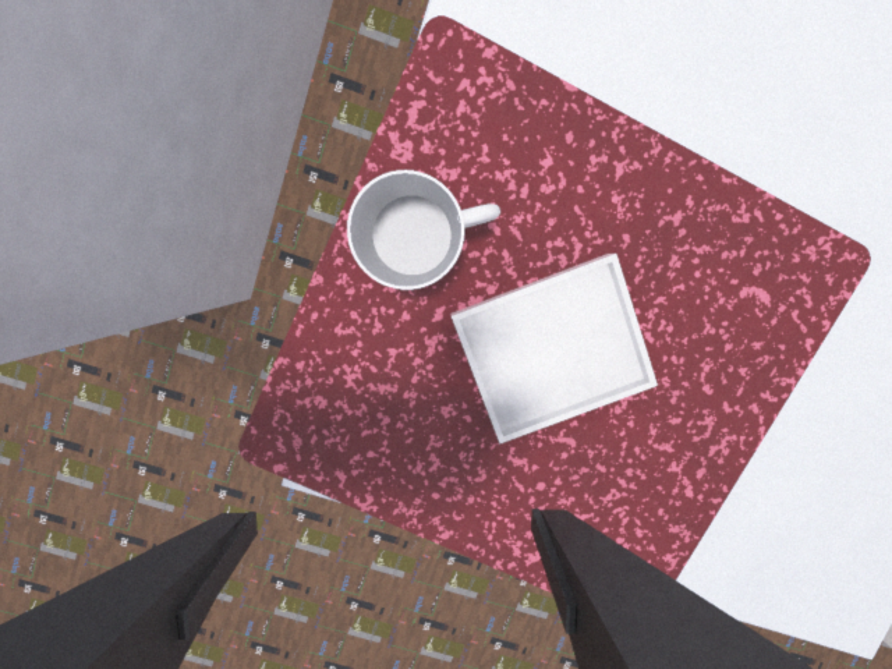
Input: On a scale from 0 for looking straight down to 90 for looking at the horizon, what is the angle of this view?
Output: 10 deg.
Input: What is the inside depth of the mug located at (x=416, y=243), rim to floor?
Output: 9.5 centimeters.
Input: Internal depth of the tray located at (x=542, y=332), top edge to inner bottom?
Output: 1.3 centimeters.
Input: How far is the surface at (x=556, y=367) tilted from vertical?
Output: 90 deg.
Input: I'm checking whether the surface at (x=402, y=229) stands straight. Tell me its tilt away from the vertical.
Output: 90 deg.
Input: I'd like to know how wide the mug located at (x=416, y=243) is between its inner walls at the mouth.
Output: 7.1 centimeters.
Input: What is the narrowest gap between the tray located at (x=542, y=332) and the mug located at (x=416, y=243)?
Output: 3.8 centimeters.
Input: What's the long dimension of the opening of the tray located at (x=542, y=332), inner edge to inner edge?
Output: 13.3 centimeters.
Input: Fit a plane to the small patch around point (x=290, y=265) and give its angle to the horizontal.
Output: 0 deg.
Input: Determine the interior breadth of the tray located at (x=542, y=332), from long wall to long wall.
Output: 10.8 centimeters.
